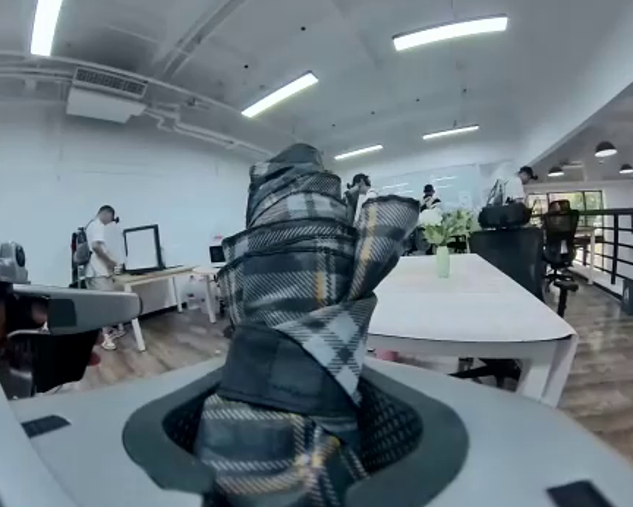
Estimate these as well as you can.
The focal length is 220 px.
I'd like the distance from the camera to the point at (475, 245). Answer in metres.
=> 1.580 m
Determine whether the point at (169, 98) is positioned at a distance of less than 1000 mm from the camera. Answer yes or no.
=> no
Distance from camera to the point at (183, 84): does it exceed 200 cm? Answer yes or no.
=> yes
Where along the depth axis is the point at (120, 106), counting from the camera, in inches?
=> 79.4 in
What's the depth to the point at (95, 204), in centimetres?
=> 229.3 cm
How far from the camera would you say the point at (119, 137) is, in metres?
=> 2.480 m
